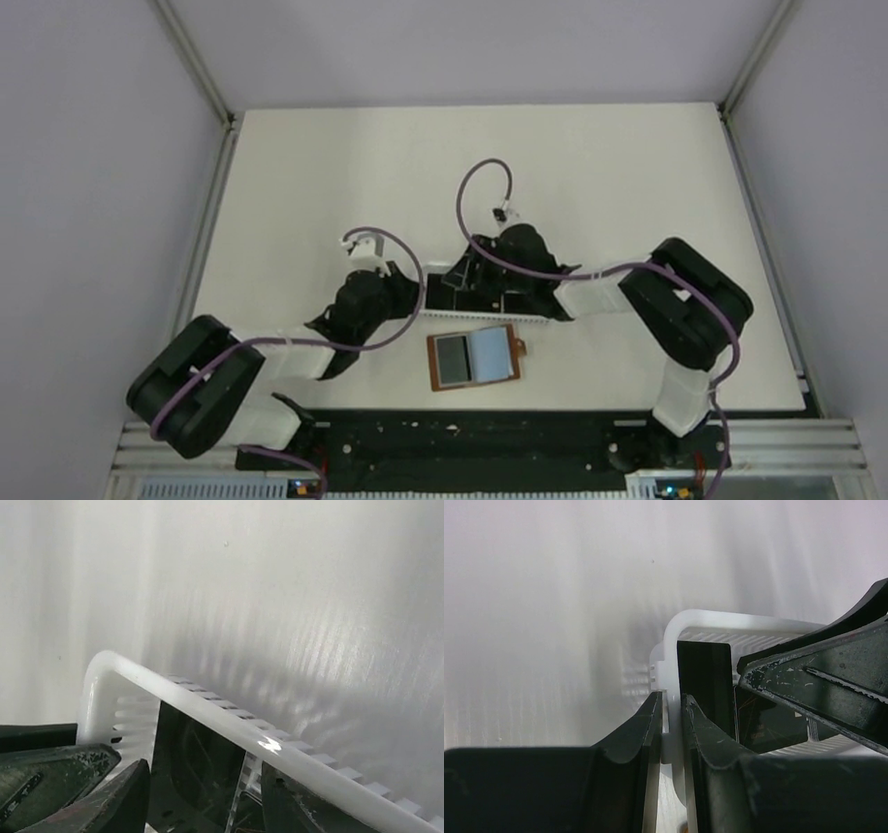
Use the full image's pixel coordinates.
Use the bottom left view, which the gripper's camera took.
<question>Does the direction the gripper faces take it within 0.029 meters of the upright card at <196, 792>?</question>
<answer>no</answer>
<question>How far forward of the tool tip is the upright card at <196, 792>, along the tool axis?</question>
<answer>~1.1 centimeters</answer>
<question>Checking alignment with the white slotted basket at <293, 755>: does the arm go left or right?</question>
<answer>right</answer>
